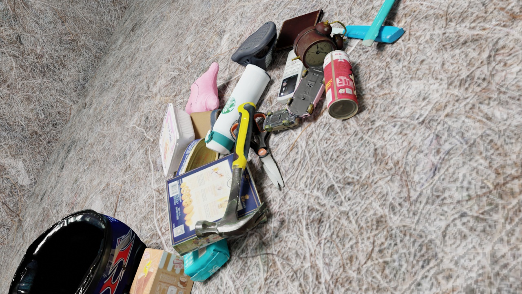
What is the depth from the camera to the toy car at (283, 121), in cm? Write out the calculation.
Opposite edges: (263, 126), (299, 118)
Physical size parallel to the image plane ≈ 7.9 cm
Size in pixels = sqrt((299 - 263)^2 + (126 - 118)^2) = 37 px
Focal length ≈ 370 px
Depth = focal length * physical size / size in pixels = 370 * 7.9 / 37 = 79.0 cm
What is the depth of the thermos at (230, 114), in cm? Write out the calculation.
Opposite edges: (262, 69), (214, 151)
Physical size parallel to the image plane ≈ 22.9 cm
Size in pixels = sqrt((262 - 214)^2 + (151 - 69)^2) = 95 px
Depth = focal length * physical size / size in pixels = 370 * 22.9 / 95 = 89.2 cm
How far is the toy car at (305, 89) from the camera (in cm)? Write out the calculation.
Opposite edges: (321, 66), (295, 116)
Physical size parallel to the image plane ≈ 11.5 cm
Size in pixels = sqrt((321 - 295)^2 + (116 - 66)^2) = 56 px
Depth = focal length * physical size / size in pixels = 370 * 11.5 / 56 = 76.0 cm
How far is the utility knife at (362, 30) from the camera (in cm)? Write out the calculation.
Opposite edges: (332, 30), (401, 35)
Physical size parallel to the image plane ≈ 14.0 cm
Size in pixels = sqrt((401 - 332)^2 + (35 - 30)^2) = 69 px
Depth = focal length * physical size / size in pixels = 370 * 14.0 / 69 = 75.1 cm
